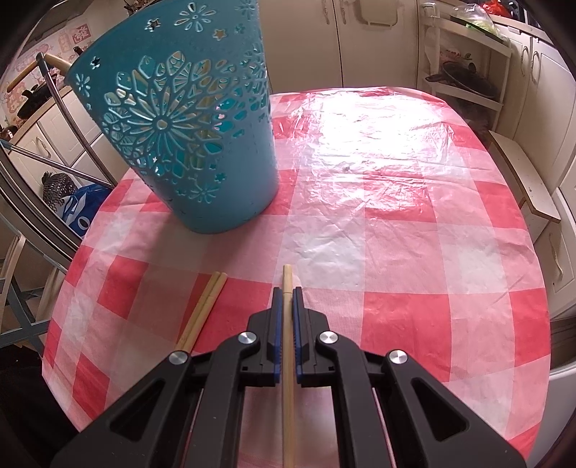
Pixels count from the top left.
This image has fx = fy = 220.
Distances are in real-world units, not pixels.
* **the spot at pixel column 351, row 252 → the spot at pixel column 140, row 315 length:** 0.164m
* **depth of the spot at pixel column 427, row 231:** 0.134m
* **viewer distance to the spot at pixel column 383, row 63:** 0.695m
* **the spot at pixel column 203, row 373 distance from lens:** 0.062m
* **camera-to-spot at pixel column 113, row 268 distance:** 0.166m
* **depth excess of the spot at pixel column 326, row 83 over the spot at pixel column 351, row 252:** 0.742m
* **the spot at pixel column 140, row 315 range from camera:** 0.136m
